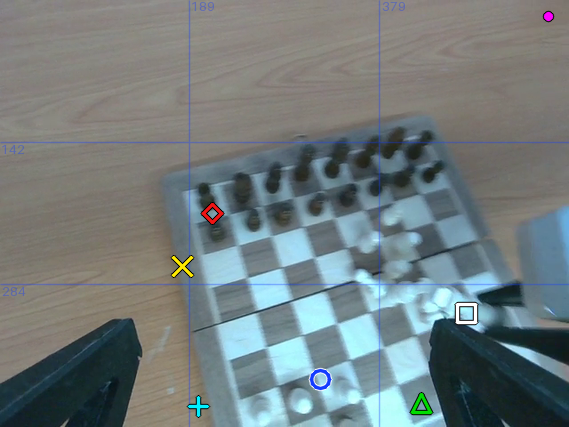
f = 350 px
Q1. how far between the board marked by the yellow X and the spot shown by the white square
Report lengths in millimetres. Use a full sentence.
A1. The distance separating the board marked by the yellow X and the spot shown by the white square is roughly 215 millimeters.

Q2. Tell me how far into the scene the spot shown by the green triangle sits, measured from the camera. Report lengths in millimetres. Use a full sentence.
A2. From the lens, the spot shown by the green triangle is about 275 millimeters away.

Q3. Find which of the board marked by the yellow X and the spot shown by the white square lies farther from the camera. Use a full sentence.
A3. Looking at the board marked by the yellow X and the spot shown by the white square, the one further back is the board marked by the yellow X.

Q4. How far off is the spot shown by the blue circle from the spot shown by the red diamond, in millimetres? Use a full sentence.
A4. As the crow flies, the spot shown by the red diamond to the spot shown by the blue circle is 165 millimeters.

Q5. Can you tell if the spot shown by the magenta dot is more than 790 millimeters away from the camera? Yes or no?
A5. No.

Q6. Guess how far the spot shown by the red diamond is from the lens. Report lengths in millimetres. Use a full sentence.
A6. From the look of it, the spot shown by the red diamond is 312 millimeters from the camera.

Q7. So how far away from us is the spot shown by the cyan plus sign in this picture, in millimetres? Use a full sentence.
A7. The estimated depth of the spot shown by the cyan plus sign from the camera is 281 millimeters.

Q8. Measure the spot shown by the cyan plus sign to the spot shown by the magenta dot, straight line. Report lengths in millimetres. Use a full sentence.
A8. The estimated distance from the spot shown by the magenta dot to the spot shown by the cyan plus sign is 653 millimeters.

